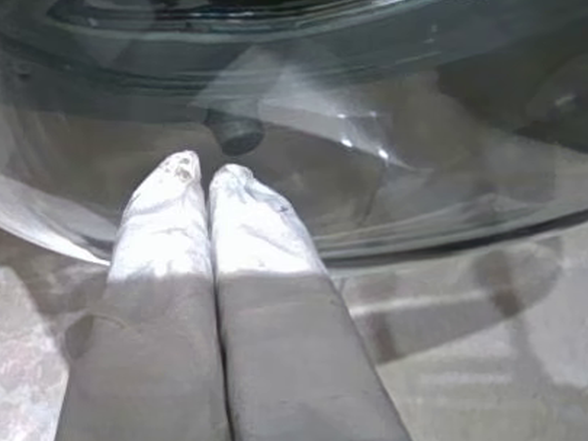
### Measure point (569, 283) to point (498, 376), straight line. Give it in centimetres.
10.0 centimetres.

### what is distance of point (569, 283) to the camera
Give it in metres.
0.802 metres.

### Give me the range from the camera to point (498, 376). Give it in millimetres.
763 millimetres.

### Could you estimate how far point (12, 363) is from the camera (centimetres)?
68.9 centimetres.

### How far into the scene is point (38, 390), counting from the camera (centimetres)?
68.8 centimetres.

